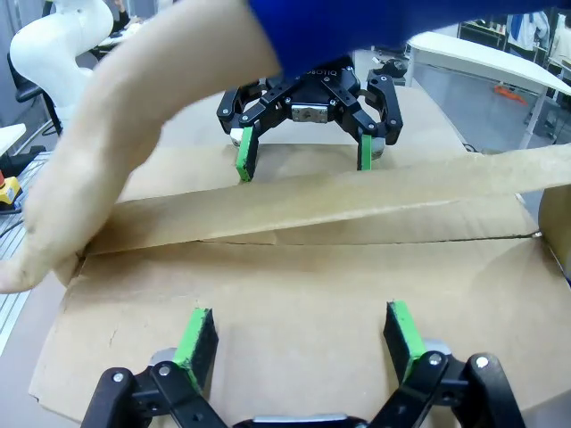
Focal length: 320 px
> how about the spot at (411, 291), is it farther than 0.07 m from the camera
yes
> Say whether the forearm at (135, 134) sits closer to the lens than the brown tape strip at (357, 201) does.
yes
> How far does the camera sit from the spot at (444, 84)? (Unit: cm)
approx. 329 cm
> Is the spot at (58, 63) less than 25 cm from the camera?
no
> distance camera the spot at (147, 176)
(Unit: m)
approx. 0.26 m
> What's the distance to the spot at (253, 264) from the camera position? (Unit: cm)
approx. 17 cm
